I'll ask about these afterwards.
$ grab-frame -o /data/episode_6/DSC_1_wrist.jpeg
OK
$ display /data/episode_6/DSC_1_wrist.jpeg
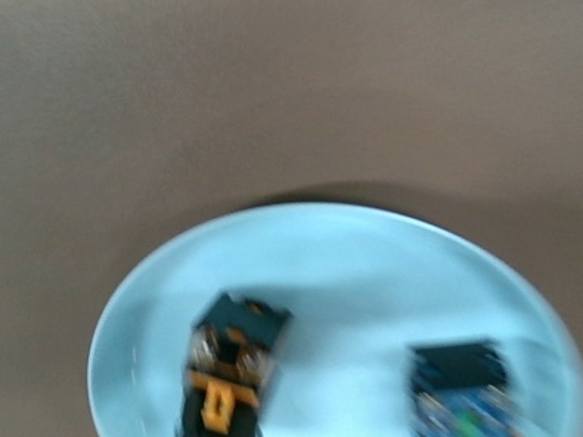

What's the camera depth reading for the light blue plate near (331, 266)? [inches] roughly 8.0 in
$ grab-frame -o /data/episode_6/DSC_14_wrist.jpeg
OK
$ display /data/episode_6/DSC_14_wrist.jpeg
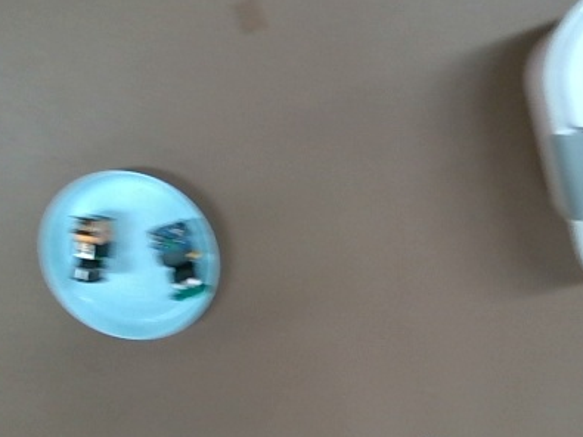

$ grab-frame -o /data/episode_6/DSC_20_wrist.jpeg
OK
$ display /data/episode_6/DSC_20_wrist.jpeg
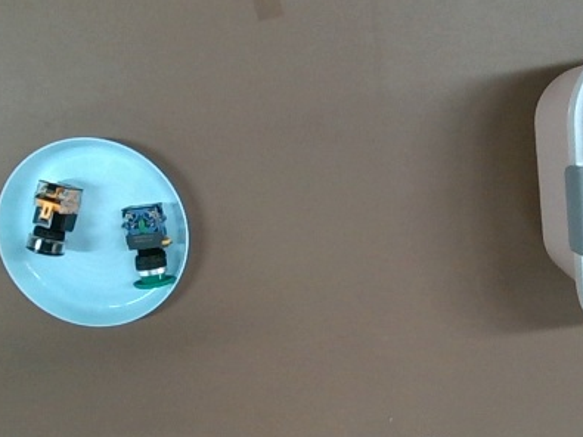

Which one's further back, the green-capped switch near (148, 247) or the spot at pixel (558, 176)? the green-capped switch near (148, 247)
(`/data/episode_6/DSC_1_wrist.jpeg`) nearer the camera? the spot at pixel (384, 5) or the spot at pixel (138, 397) the spot at pixel (384, 5)
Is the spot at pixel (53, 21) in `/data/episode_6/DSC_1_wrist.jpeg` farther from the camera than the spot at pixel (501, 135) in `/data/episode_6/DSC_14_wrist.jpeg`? no
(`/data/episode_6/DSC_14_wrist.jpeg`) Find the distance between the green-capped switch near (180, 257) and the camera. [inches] roughly 22.5 in
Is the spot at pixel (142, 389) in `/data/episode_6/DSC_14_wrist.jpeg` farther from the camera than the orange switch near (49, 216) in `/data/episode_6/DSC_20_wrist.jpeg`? yes
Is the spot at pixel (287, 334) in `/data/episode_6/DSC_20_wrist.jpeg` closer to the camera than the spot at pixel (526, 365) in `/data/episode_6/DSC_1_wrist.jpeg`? no
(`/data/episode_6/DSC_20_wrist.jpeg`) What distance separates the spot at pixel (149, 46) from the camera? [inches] roughly 20.5 in
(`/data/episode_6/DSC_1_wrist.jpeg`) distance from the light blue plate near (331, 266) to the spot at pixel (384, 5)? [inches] roughly 3.4 in
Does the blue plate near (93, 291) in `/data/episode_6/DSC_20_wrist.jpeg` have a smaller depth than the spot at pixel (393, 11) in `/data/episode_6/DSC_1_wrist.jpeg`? no
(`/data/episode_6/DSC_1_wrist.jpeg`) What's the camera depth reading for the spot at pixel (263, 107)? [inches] roughly 7.2 in
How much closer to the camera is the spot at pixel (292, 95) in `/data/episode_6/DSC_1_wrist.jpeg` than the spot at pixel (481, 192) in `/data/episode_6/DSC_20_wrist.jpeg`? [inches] 14.3 in
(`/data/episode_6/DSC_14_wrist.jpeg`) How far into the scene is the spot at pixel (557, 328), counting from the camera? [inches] roughly 23.1 in
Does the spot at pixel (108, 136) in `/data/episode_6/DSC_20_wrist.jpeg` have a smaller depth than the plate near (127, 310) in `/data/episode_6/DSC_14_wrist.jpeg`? yes
